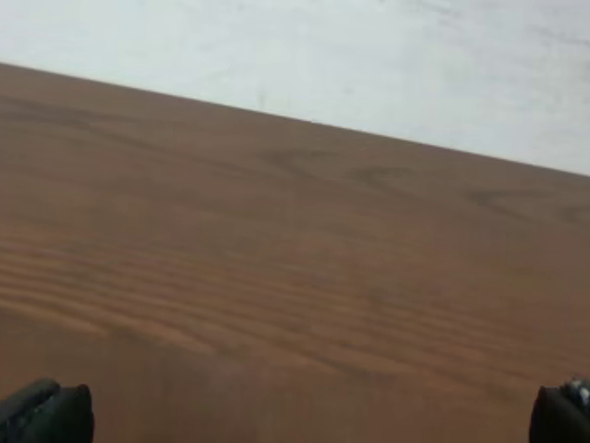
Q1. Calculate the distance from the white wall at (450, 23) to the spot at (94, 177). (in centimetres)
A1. The distance is about 36.5 cm.

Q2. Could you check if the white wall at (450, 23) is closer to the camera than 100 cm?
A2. yes

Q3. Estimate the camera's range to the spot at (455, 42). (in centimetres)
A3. The depth is 55.7 cm.

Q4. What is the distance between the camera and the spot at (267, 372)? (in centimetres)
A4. 31.6 cm from the camera.

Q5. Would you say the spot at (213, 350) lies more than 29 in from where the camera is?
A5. no

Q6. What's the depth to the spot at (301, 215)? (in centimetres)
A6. The camera is 45.6 cm from the spot at (301, 215).

